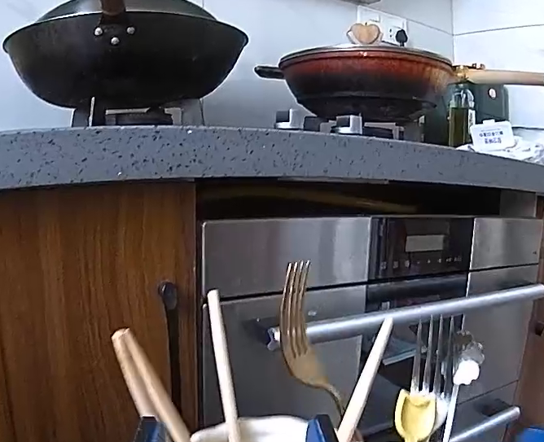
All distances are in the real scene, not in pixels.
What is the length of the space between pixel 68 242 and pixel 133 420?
0.592ft

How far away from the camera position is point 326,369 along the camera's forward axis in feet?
1.77

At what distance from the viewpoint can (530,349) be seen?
781mm

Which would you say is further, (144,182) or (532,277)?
(532,277)

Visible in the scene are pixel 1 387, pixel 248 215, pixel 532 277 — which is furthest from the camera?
pixel 532 277

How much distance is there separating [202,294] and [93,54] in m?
0.33

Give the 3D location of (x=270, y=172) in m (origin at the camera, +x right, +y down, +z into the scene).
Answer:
(-0.001, -0.044, 0.445)

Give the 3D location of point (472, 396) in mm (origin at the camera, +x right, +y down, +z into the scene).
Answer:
(320, 260, 706)

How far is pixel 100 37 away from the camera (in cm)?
54.5

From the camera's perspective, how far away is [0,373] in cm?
36.4

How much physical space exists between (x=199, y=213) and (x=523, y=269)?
54.8cm

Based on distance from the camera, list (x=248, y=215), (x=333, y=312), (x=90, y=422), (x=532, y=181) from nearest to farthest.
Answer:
1. (x=90, y=422)
2. (x=248, y=215)
3. (x=333, y=312)
4. (x=532, y=181)

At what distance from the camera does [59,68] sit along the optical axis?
1.914ft

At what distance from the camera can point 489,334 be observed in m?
0.70

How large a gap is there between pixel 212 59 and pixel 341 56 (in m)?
0.23

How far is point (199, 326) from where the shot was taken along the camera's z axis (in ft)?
1.50

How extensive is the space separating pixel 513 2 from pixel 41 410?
1.42m

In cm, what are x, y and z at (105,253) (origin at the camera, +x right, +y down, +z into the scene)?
(-13.9, 2.5, 40.5)

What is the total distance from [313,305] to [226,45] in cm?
38.5

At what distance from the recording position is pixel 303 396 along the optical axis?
0.53 m

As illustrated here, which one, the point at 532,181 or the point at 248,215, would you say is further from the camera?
the point at 532,181

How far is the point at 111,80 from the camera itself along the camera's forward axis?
60.2 cm

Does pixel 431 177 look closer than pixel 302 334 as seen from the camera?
No
